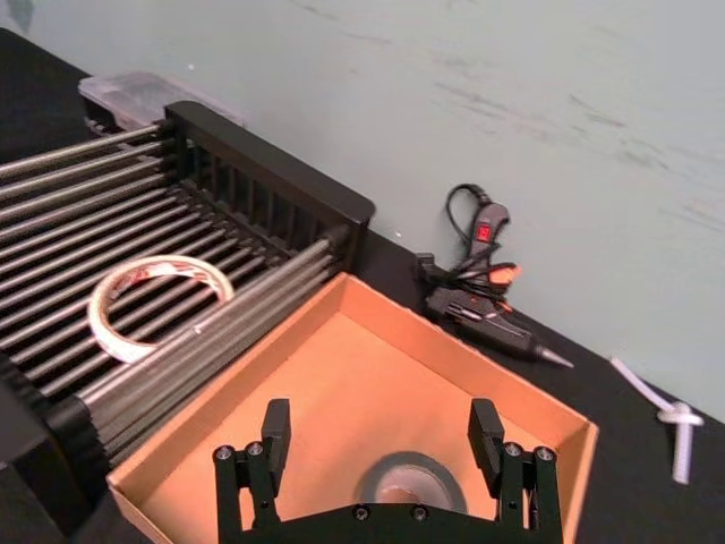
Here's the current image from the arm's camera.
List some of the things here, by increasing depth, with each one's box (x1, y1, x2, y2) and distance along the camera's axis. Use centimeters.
1. gray tape roll: [358, 451, 467, 513]; 24.8 cm
2. orange cardboard box: [108, 274, 598, 544]; 32.1 cm
3. white tape roll: [87, 255, 233, 363]; 32.1 cm
4. white plastic strip: [609, 357, 703, 485]; 32.9 cm
5. black soldering iron: [416, 184, 573, 367]; 35.8 cm
6. black metal roller rack: [0, 102, 374, 534]; 41.1 cm
7. clear plastic container: [78, 71, 244, 130]; 46.3 cm

